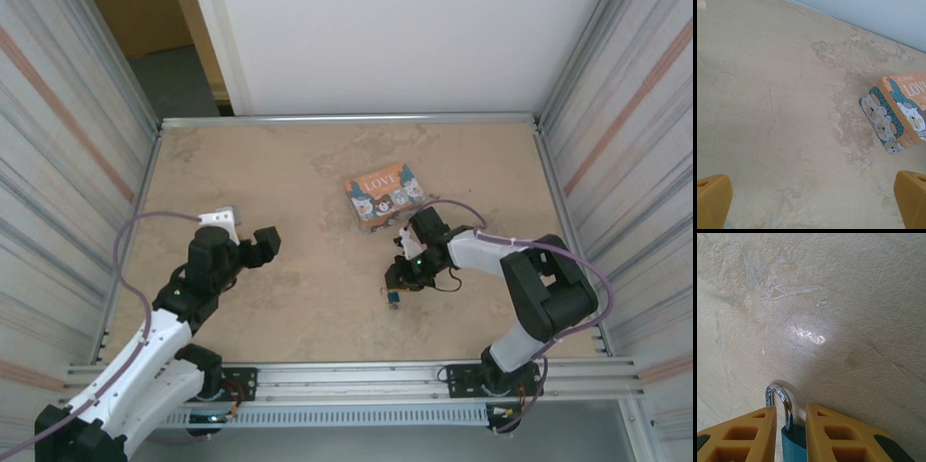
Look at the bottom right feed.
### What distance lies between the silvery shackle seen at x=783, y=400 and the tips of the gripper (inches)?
0.4

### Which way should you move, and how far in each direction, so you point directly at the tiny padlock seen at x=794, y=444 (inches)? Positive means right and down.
(0.0, 0.5)

